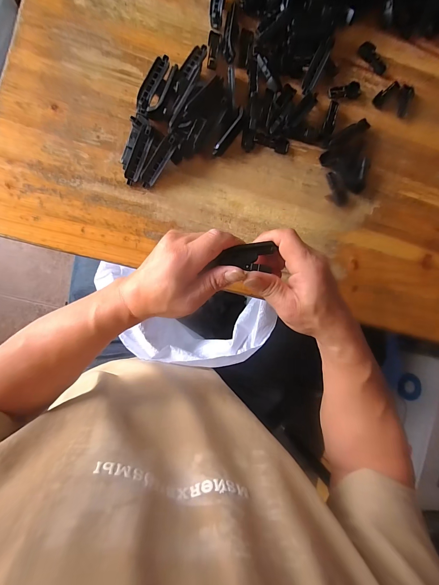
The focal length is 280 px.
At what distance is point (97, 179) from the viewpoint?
13.98 inches

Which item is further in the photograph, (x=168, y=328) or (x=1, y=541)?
(x=168, y=328)

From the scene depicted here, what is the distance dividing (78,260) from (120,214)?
0.782 ft

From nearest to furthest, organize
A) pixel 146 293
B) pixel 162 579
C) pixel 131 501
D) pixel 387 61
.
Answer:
pixel 162 579 < pixel 131 501 < pixel 146 293 < pixel 387 61

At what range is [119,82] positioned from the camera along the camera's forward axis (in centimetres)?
36.2

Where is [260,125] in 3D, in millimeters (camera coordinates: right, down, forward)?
(58, -237, 391)

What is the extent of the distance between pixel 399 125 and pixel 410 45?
139mm

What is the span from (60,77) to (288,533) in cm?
53.9

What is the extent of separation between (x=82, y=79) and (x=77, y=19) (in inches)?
3.05

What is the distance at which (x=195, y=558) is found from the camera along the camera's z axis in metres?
0.17

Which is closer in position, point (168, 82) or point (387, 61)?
point (168, 82)

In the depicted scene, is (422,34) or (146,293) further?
(422,34)

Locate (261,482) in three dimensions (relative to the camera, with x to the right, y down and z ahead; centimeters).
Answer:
(3.9, 17.2, 25.0)

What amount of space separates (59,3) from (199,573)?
0.60 metres

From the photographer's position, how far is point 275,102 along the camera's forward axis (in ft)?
1.25

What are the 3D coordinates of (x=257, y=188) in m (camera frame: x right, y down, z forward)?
(0.054, -0.147, 0.393)

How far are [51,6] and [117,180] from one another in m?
0.23

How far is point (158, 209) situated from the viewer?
367mm

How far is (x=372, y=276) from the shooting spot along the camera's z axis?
428 millimetres

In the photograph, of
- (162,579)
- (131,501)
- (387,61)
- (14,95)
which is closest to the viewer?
(162,579)

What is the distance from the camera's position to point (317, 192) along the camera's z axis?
0.41 m

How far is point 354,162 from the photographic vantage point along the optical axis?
0.41 metres

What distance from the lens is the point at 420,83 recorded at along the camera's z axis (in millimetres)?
443
